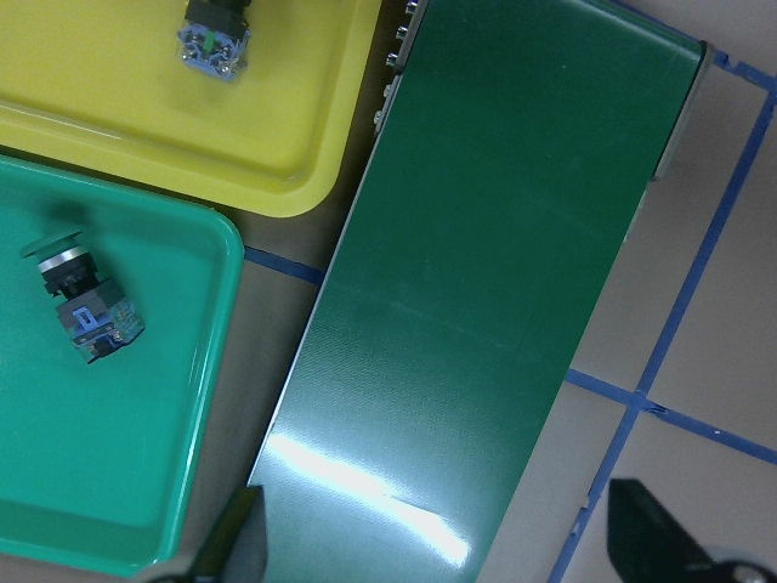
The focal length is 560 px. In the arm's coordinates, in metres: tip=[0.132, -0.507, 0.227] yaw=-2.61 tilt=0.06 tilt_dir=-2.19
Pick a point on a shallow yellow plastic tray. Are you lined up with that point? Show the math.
Shallow yellow plastic tray: at (98, 94)
Where the gripper would land: (397, 368)
Gap right in the image ≈ -0.179 m
Gap up in the image ≈ 0.168 m
Image right, in the arm's axes = (cos(yaw), sin(yaw)) = (cos(-2.61), sin(-2.61)) = (-0.862, -0.507)
Image up, in the arm's axes = (-sin(yaw), cos(yaw)) = (0.507, -0.862)
Move = gap right × image right + gap up × image up = -0.179 × (-0.862, -0.507) + 0.168 × (0.507, -0.862) = (0.239, -0.054) m
New position = tip + move = (0.132, -0.507) + (0.239, -0.054) = (0.371, -0.561) m
Distance to move = √(0.239² + (-0.054)²) = 0.245 m
Lined up (within 0.02 m)? 0.245 ≥ 0.02, so no
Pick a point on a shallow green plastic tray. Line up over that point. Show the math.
Shallow green plastic tray: at (101, 437)
Where the gripper would land: (397, 368)
Gap right in the image ≈ -0.199 m
Gap up in the image ≈ -0.056 m
Image right, in the arm's axes = (cos(yaw), sin(yaw)) = (cos(-2.61), sin(-2.61)) = (-0.862, -0.507)
Image up, in the arm's axes = (-sin(yaw), cos(yaw)) = (0.507, -0.862)
Move = gap right × image right + gap up × image up = -0.199 × (-0.862, -0.507) + (-0.056) × (0.507, -0.862) = (0.143, 0.149) m
New position = tip + move = (0.132, -0.507) + (0.143, 0.149) = (0.275, -0.358) m
Distance to move = √(0.143² + 0.149²) = 0.207 m
Lined up before moving (within 0.02 m)? 0.207 ≥ 0.02, so no
